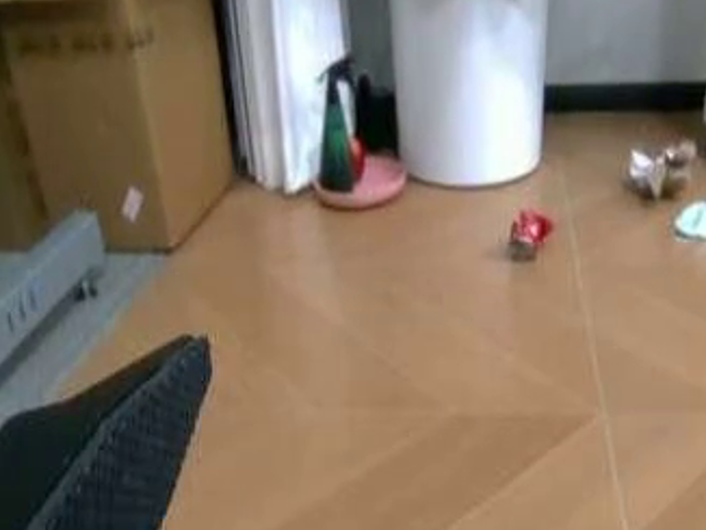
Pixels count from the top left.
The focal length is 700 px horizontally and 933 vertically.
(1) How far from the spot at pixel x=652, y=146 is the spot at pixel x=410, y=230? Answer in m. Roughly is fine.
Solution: I'd say 0.72 metres.
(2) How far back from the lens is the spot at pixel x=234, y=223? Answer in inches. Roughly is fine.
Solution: I'd say 59 inches.
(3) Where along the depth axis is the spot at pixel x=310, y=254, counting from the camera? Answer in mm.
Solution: The camera is 1339 millimetres from the spot at pixel x=310, y=254.
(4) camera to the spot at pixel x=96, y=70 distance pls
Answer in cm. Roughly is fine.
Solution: It's 131 centimetres away.
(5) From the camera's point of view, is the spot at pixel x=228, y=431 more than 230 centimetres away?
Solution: No.
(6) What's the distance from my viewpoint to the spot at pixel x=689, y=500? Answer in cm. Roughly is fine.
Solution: The camera is 73 centimetres from the spot at pixel x=689, y=500.
